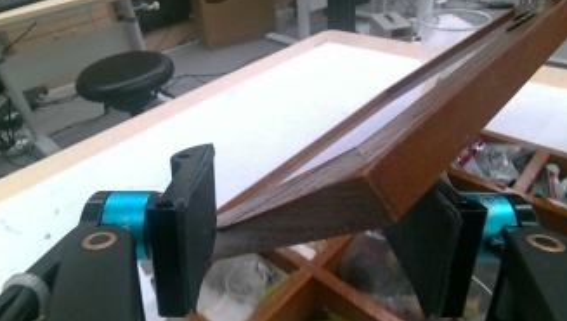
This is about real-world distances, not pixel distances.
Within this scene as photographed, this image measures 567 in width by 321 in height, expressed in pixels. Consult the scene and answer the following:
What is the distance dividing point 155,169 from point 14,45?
2235 millimetres

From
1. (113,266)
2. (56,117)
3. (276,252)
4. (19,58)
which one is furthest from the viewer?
(56,117)

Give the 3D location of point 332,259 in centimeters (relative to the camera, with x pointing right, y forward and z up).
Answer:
(2.7, 21.5, -5.7)

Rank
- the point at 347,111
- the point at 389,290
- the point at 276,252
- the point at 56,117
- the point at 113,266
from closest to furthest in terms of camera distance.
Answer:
the point at 113,266 → the point at 389,290 → the point at 276,252 → the point at 347,111 → the point at 56,117

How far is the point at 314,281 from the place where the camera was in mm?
204

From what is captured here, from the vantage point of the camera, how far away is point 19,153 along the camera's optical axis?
164.4 cm

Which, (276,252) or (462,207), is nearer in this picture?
(462,207)

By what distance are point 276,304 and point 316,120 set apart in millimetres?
282

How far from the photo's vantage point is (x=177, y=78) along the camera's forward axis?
2.247 m

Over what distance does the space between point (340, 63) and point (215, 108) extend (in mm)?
212

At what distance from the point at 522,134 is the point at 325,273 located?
29.7 centimetres

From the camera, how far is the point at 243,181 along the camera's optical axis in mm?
360

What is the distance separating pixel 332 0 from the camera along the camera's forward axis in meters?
1.423

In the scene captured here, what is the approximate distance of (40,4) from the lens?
1.228 metres

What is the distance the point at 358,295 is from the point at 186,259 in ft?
0.452

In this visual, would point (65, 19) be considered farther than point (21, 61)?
Yes

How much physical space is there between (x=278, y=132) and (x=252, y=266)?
0.749 feet

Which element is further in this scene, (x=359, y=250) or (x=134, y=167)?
(x=134, y=167)

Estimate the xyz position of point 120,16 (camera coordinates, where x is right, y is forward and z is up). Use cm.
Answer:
(-77.1, 175.3, 68.0)

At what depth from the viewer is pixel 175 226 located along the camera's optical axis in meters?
0.074

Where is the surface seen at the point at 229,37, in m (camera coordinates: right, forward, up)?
(-0.373, 2.598, 0.847)

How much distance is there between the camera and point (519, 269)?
0.213ft

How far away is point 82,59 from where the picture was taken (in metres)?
1.724
